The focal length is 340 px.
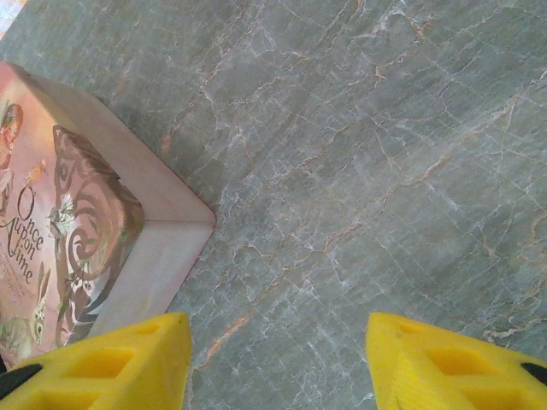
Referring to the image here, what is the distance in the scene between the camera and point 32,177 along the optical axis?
0.239 meters

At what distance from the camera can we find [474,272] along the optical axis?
175 millimetres

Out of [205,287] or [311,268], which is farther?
[205,287]

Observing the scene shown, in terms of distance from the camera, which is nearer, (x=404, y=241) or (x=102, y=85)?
(x=404, y=241)

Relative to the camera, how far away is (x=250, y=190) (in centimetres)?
25.2

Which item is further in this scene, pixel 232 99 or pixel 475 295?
pixel 232 99

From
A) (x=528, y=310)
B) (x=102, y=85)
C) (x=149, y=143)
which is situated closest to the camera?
(x=528, y=310)

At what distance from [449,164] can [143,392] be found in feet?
0.594

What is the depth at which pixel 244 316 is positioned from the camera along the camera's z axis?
0.247 meters

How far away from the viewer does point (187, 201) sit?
260 millimetres

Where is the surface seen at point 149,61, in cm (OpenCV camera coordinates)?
(-12.4, -13.7, 32.4)

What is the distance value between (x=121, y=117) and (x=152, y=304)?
19.5cm

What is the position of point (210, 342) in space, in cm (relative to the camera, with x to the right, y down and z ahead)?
(-5.2, 11.1, 26.2)

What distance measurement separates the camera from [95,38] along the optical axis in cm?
37.6

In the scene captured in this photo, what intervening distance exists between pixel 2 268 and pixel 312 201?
25.4cm

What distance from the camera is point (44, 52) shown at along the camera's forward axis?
0.436 metres

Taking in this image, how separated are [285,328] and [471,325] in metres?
0.113

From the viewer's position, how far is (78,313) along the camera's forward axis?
0.688 feet

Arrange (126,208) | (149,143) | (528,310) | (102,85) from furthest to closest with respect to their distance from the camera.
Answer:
(102,85), (149,143), (126,208), (528,310)

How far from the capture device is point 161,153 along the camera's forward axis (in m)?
0.305

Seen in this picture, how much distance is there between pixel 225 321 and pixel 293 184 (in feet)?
0.387

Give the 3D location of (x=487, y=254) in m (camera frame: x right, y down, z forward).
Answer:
(0.110, 0.027, 0.172)

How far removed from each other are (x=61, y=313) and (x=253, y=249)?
0.440ft
